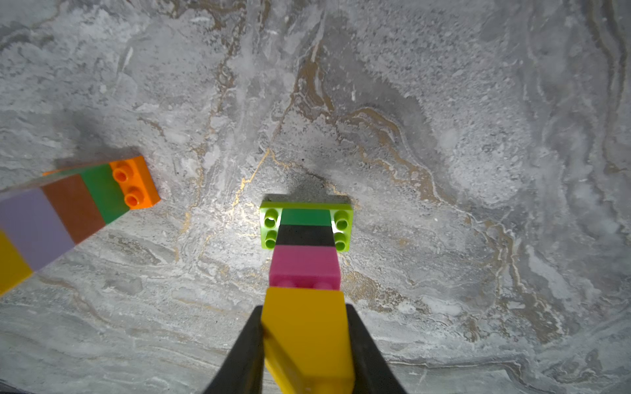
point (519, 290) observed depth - 18.4 centimeters
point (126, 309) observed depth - 19.9 centimeters
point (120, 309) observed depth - 19.9 centimeters
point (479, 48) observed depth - 12.3 centimeters
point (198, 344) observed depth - 21.4 centimeters
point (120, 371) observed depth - 23.1 centimeters
